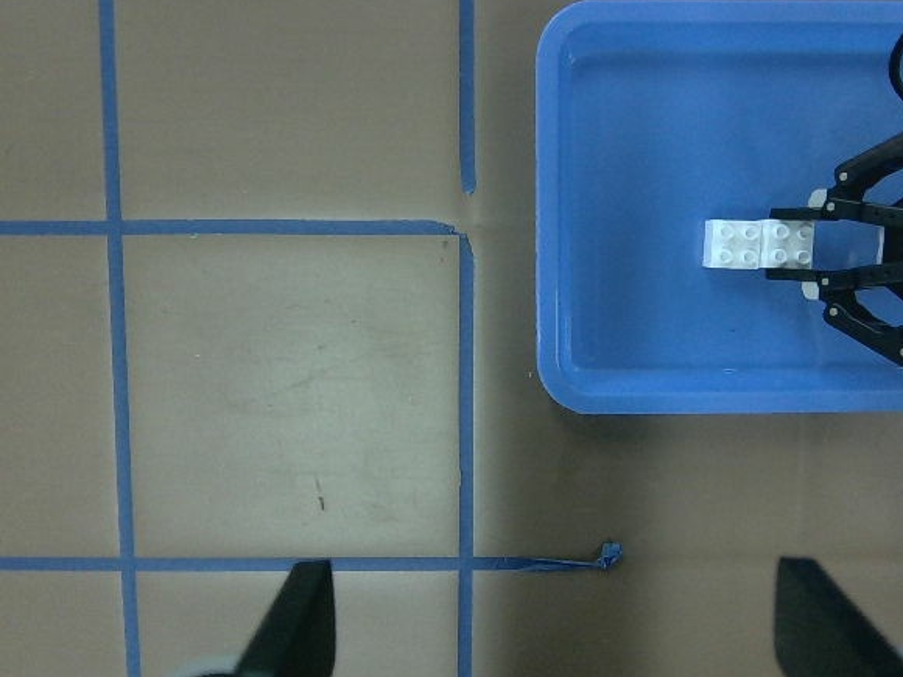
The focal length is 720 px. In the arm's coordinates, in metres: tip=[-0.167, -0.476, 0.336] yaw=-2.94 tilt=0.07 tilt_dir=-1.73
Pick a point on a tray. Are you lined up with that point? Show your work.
Tray: at (687, 114)
Where the gripper would land: (512, 366)
Offset right in the image ≈ 0.122 m
Offset up in the image ≈ 0.170 m
Image right, in the arm's axes = (cos(yaw), sin(yaw)) = (cos(-2.94), sin(-2.94)) = (-0.980, -0.200)
Image up, in the arm's axes = (-sin(yaw), cos(yaw)) = (0.200, -0.980)
Move = offset right × image right + offset up × image up = 0.122 × (-0.980, -0.200) + 0.170 × (0.200, -0.980) = (-0.086, -0.191) m
Target = tip + move = (-0.167, -0.476) + (-0.086, -0.191) = (-0.253, -0.667) m
Length of the move = √((-0.086)² + (-0.191)²) = 0.209 m
Lined up (within 0.02 m)? 0.209 ≥ 0.02, so no
